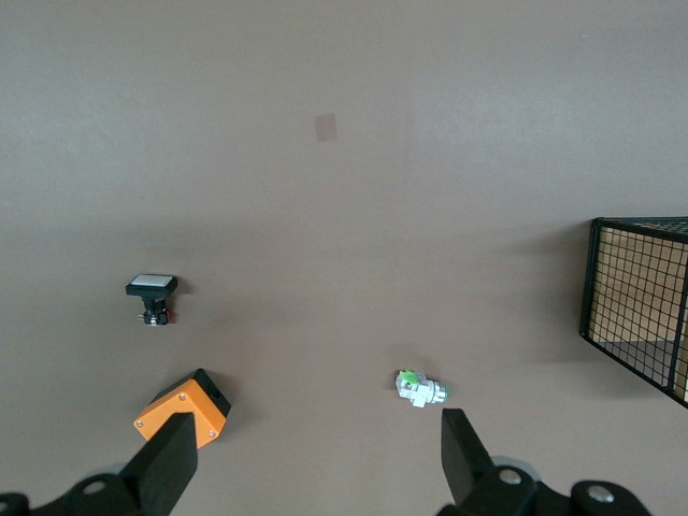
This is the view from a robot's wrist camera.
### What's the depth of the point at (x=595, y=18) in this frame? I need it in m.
about 0.462 meters

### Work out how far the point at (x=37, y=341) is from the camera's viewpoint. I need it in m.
about 0.537 meters

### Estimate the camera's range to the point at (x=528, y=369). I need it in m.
about 0.554 meters

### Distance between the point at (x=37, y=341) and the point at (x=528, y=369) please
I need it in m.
about 0.647 meters

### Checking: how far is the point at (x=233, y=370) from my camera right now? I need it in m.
about 0.549 meters

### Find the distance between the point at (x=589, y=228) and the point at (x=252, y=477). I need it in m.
about 0.561 meters

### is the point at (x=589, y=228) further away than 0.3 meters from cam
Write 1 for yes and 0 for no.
1

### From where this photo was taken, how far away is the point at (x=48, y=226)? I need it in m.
about 0.505 meters

